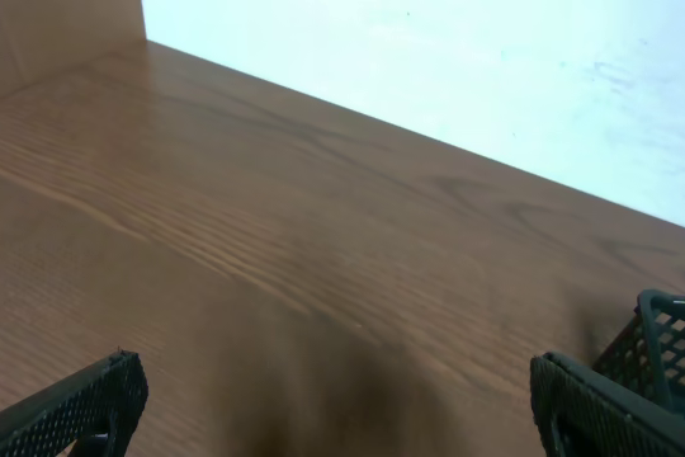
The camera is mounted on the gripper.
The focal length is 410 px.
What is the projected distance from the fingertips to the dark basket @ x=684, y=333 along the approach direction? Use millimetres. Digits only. 171
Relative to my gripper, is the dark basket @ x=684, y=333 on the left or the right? right
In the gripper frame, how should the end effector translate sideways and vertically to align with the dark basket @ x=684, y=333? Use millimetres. right: 265 / down: 133
